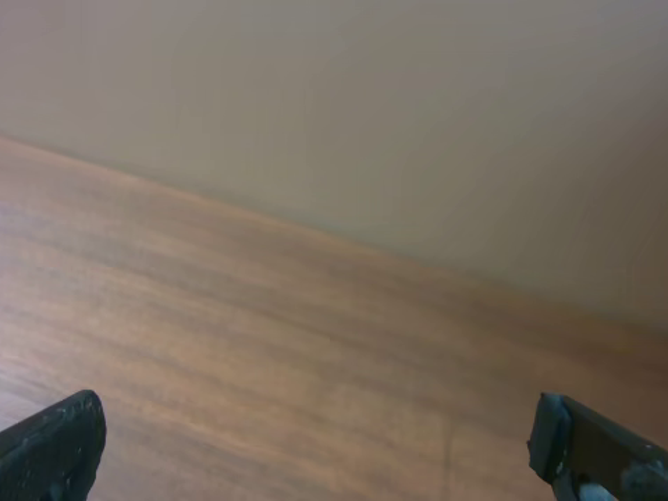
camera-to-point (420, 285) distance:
564 millimetres.
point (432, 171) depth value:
589 millimetres.
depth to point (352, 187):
616 millimetres.
